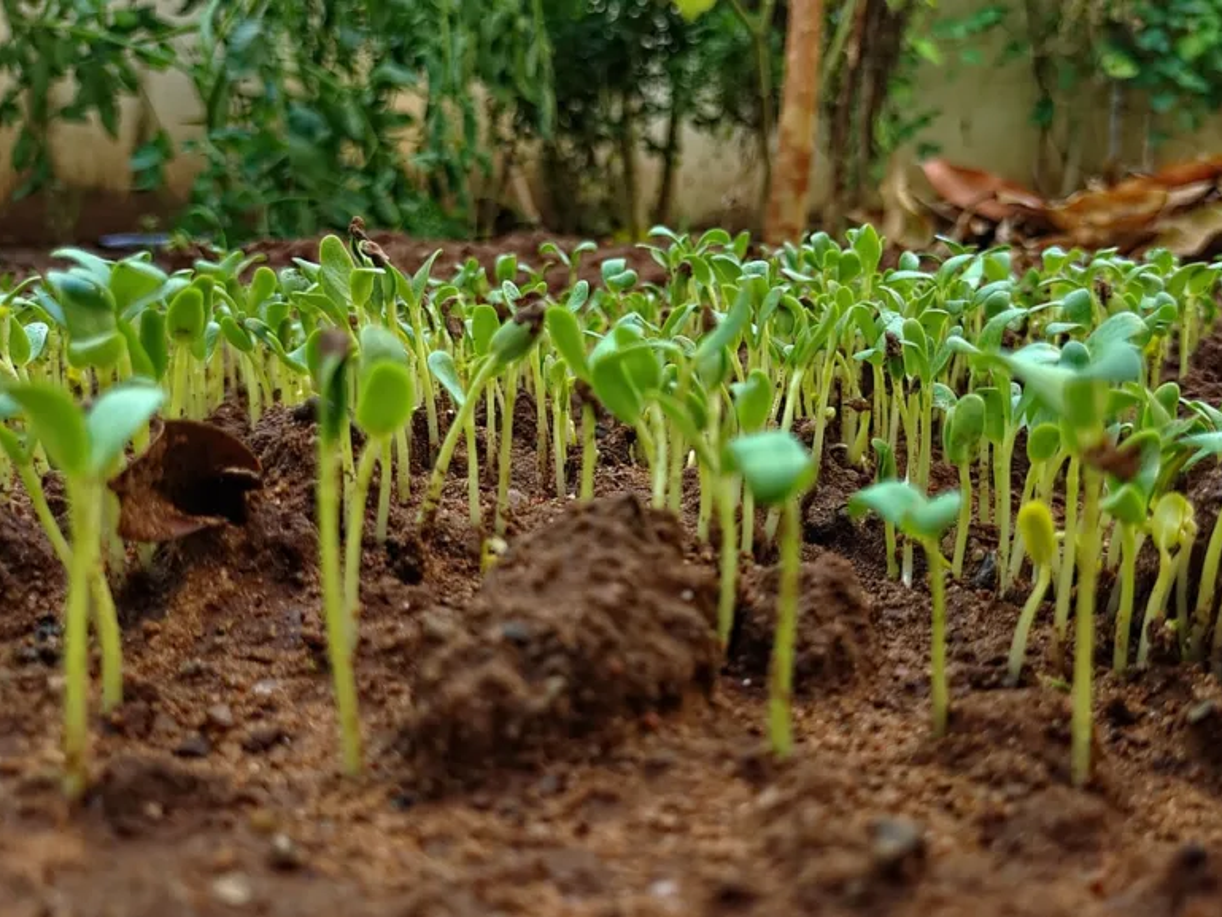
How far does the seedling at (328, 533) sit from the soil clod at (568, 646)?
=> around 0.040 meters
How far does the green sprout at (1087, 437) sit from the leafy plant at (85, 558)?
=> around 0.148 meters
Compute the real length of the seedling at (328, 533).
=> around 0.068 meters
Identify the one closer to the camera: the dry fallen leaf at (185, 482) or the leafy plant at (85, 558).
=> the leafy plant
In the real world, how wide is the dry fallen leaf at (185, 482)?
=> around 0.028 meters
